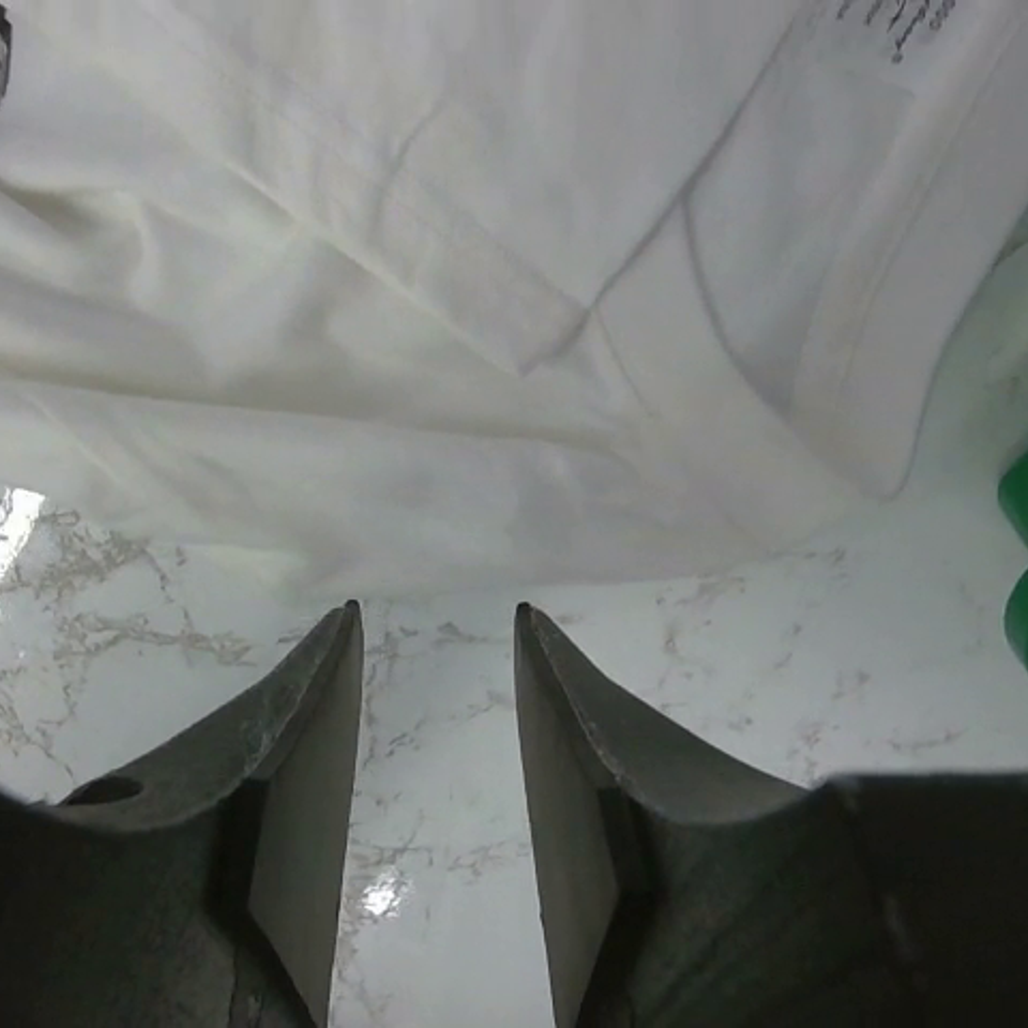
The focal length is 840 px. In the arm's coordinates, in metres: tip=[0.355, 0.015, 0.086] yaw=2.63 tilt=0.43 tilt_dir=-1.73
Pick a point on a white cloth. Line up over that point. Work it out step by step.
White cloth: at (407, 277)
Going straight down, the gripper lands at: (480, 476)
Gap right in the picture: about -0.019 m
Gap up in the picture: about 0.048 m
Picture right, in the arm's axes = (cos(yaw), sin(yaw)) = (cos(2.63), sin(2.63)) = (-0.872, 0.490)
Picture up, in the arm's axes = (-sin(yaw), cos(yaw)) = (-0.490, -0.872)
Move = gap right * picture right + gap up * picture up = -0.019 * (-0.872, 0.490) + 0.048 * (-0.490, -0.872) = (-0.007, -0.051) m
New position = tip + move = (0.355, 0.015) + (-0.007, -0.051) = (0.348, -0.036) m
Length of the move = sqrt((-0.007)^2 + (-0.051)^2) = 0.051 m
Lined up to begin with (within 0.02 m)? 0.051 >= 0.02, so no
